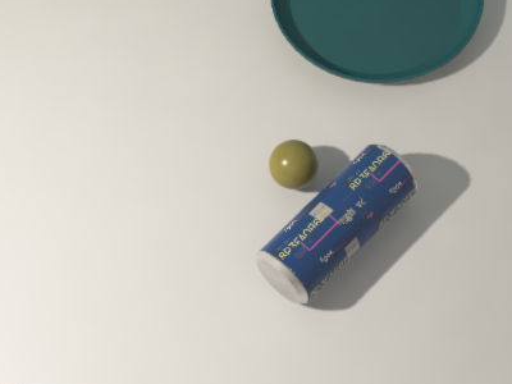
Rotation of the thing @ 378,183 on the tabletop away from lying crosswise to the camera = 46°
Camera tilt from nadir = 27°
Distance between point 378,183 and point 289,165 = 73 millimeters
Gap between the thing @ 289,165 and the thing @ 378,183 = 16 millimeters
